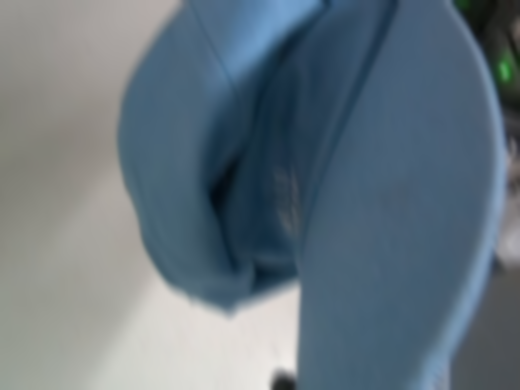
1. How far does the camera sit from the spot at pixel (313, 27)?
That's 10.8 centimetres.
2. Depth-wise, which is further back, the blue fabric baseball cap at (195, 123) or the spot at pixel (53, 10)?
Farther: the spot at pixel (53, 10)
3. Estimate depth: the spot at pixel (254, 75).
That's 11.4 centimetres.
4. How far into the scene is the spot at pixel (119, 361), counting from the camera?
About 31.0 centimetres.
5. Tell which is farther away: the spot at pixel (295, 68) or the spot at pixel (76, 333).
The farther one is the spot at pixel (76, 333).
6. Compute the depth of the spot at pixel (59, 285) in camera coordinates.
Around 32.1 centimetres.
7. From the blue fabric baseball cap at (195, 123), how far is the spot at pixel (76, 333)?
Just about 27.1 centimetres.
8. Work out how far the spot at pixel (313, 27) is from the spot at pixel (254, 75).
It comes to 2.4 centimetres.
